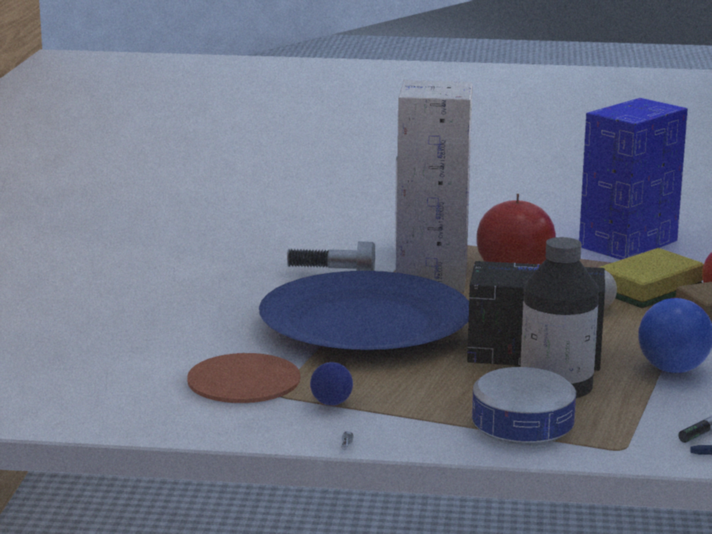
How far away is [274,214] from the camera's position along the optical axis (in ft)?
6.11

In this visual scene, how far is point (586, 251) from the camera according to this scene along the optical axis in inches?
68.89

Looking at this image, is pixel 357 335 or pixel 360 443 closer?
pixel 360 443

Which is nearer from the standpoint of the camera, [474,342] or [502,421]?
[502,421]

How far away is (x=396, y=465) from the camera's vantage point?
1278 millimetres

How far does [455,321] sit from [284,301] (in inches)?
6.75

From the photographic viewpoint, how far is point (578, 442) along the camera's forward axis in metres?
1.31

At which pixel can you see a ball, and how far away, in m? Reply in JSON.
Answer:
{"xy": [331, 383], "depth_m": 1.351}

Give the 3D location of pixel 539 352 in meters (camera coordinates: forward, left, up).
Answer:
(1.377, -0.158, -0.074)

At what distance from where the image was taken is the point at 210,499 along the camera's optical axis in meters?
2.63

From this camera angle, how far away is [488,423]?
4.294 feet

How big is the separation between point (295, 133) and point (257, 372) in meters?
0.81

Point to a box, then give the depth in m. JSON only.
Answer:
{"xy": [434, 180], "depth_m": 1.587}

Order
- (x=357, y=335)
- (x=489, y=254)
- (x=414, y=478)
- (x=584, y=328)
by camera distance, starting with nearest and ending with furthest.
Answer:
(x=414, y=478) < (x=584, y=328) < (x=357, y=335) < (x=489, y=254)

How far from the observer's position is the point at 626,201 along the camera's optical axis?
5.571ft

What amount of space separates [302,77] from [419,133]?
3.125 ft

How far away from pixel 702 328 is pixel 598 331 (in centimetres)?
9.1

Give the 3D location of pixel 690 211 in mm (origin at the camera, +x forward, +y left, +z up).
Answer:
(1881, -393, 65)

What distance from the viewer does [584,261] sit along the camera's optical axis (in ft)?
5.62
